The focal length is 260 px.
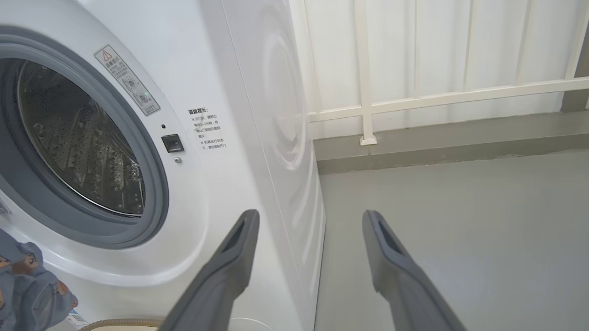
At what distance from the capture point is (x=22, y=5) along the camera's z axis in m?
0.273

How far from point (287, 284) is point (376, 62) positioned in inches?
35.39

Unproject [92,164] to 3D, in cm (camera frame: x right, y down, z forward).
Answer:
(-46.6, -0.3, 60.2)

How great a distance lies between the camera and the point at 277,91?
16.69 inches

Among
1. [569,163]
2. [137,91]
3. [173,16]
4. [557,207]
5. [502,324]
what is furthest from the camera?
[569,163]

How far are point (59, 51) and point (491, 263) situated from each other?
0.856 meters

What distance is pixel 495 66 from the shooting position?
38.03 inches

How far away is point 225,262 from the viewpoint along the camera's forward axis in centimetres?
7.8

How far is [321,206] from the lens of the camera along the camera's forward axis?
76.9 cm

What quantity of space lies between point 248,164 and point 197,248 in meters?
0.177

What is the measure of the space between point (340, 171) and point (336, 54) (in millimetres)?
461

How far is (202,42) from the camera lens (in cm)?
24.8

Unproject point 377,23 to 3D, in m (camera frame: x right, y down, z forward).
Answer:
(0.303, -0.517, 0.941)

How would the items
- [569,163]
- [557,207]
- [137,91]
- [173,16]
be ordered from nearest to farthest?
[173,16] < [137,91] < [557,207] < [569,163]

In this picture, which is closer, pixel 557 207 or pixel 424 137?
pixel 557 207

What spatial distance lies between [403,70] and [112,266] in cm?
107.4

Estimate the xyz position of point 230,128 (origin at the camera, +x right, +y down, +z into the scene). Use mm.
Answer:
(-68, -40, 284)

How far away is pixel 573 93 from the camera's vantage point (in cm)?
100.1

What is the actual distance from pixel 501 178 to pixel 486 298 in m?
0.532

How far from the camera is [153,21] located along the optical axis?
24.7 cm

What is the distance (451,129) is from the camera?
1.093m

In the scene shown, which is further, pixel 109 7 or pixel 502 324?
pixel 502 324

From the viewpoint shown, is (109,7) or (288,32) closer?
(109,7)
